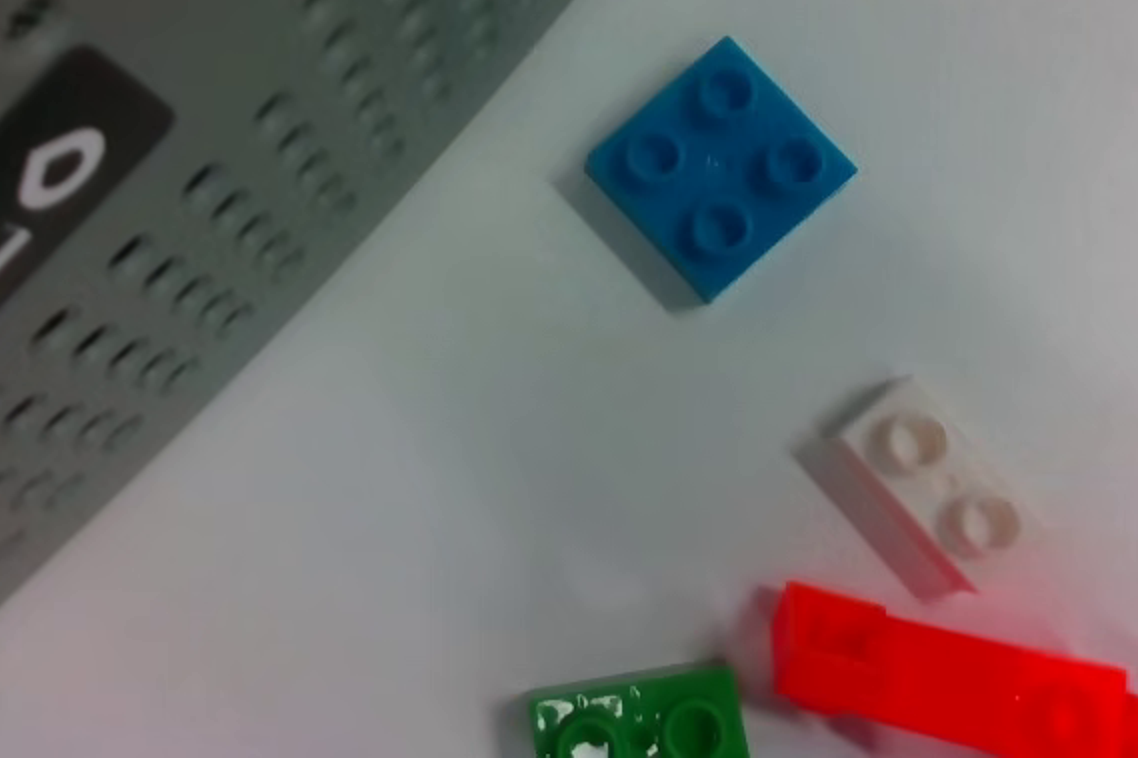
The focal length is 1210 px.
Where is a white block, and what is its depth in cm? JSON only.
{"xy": [905, 447], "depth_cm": 18.8}
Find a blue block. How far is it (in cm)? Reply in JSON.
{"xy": [719, 167], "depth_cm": 19.4}
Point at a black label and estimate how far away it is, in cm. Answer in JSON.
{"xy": [79, 133], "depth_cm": 9.7}
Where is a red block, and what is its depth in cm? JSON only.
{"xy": [847, 659], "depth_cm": 18.0}
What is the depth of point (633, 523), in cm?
19.5
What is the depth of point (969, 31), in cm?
20.8
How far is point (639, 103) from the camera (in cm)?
20.6
